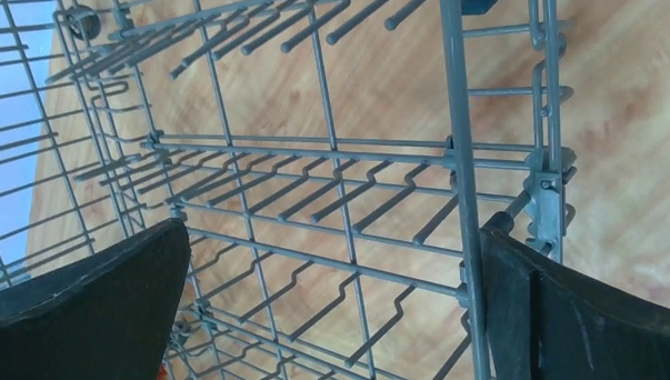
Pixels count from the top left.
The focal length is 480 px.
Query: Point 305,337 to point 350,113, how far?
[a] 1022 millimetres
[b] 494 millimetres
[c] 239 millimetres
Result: c
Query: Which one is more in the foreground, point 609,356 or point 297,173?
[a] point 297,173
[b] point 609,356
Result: b
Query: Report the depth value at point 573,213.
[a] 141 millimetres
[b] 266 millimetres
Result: b
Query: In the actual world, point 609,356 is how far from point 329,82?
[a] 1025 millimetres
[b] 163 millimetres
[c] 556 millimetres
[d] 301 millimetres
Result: d
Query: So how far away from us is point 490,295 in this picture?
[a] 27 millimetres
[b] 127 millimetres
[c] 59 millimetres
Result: b
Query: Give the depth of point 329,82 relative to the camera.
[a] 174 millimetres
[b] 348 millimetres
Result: b
